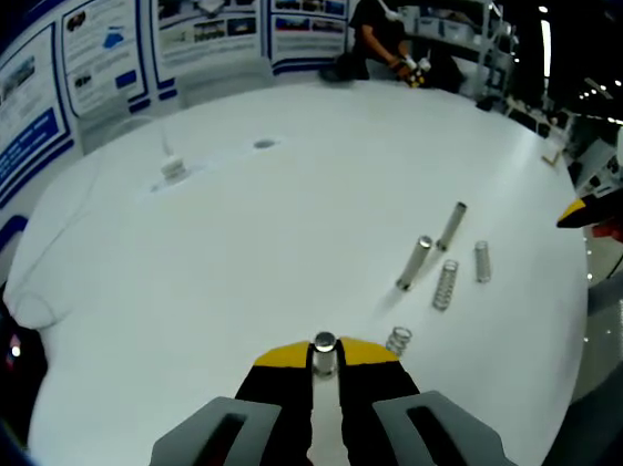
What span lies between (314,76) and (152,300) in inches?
100.57

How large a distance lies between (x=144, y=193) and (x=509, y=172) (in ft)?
2.39

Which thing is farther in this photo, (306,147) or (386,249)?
(306,147)

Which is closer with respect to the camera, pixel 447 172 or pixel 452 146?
pixel 447 172

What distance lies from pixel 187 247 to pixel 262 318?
4.73 inches

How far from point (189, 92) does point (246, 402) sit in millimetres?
991

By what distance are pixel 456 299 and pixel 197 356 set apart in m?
0.23

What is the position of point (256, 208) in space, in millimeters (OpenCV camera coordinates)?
(-65, -29, 274)

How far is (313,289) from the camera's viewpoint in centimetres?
19.8

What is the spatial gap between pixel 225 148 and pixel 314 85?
731 millimetres

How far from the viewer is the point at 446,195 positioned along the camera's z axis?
29.8 centimetres

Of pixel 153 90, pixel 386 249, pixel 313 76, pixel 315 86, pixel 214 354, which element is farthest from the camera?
pixel 313 76

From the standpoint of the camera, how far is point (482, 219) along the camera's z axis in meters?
0.26

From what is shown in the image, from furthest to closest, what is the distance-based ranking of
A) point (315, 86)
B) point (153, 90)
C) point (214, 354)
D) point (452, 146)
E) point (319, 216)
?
1. point (153, 90)
2. point (315, 86)
3. point (452, 146)
4. point (319, 216)
5. point (214, 354)

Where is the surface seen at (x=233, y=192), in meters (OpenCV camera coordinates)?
(-0.104, -0.055, 0.299)

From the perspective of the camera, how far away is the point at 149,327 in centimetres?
16.2

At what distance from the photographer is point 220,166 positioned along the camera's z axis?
35.3 cm

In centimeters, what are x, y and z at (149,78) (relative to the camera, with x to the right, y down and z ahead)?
(-125.8, -118.3, 118.2)

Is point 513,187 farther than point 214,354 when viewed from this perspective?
Yes

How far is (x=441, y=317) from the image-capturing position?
6.77 inches

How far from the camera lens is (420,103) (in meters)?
0.76

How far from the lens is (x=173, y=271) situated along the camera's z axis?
207mm

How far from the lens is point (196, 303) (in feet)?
0.60
